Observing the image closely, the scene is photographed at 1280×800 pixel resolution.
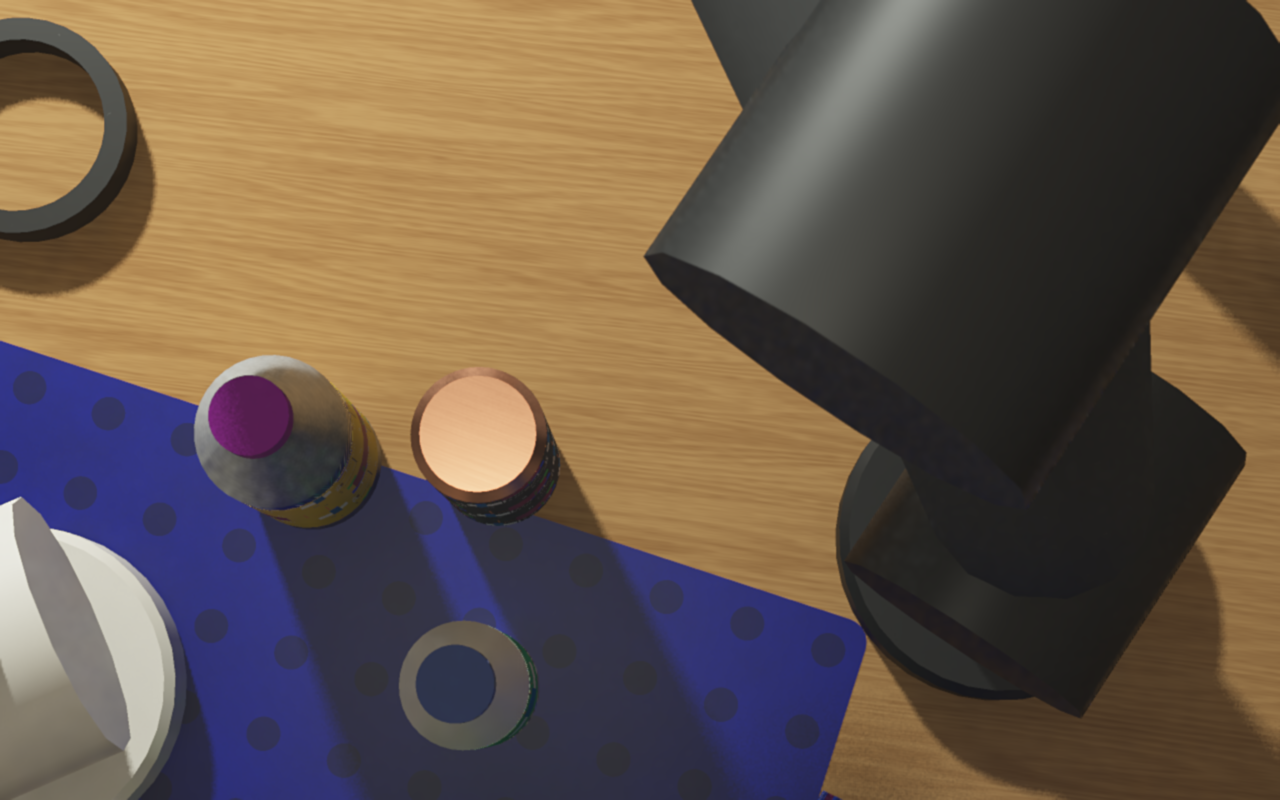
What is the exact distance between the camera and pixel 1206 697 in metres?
1.153

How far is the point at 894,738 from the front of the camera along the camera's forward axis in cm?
115.3

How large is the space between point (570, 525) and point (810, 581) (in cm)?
10.7

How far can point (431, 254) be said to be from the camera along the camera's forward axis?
3.871ft

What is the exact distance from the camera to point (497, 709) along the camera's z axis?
104.3 cm

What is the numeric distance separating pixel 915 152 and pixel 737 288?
0.048m

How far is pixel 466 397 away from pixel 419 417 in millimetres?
20

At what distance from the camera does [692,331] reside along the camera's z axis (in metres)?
1.175

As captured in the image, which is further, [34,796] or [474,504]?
[34,796]

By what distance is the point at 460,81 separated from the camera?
46.81 inches

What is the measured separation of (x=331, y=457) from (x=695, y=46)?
0.905ft

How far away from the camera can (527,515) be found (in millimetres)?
1147

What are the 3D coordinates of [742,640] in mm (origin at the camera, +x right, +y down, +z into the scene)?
(44, 104, 1158)

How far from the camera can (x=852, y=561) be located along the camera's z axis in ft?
3.243

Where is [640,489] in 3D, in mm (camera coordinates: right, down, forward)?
(0, 39, 1167)

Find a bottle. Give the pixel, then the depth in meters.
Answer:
[468,686], 1.019 meters

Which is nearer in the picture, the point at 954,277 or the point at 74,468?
the point at 954,277

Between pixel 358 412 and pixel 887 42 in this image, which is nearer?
pixel 887 42
